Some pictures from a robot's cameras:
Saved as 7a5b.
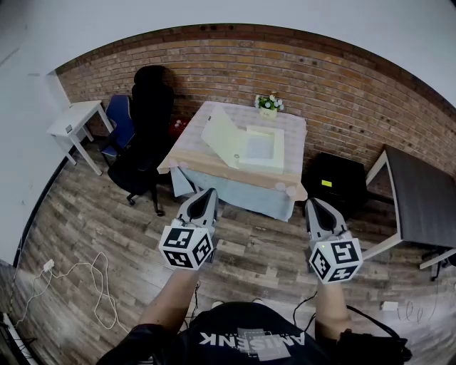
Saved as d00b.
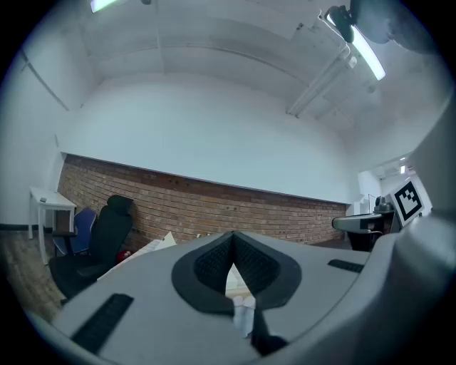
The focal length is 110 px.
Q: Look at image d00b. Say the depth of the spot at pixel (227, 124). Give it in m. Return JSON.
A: {"estimate_m": 1.172}
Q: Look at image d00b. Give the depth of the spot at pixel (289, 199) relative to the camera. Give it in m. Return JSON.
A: {"estimate_m": 1.300}
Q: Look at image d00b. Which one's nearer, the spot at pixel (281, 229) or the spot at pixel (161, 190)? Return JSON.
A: {"estimate": "spot at pixel (161, 190)"}
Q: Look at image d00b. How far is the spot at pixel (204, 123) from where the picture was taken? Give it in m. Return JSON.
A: {"estimate_m": 1.108}
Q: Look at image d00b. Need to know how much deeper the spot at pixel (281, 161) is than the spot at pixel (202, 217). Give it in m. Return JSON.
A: {"estimate_m": 0.190}
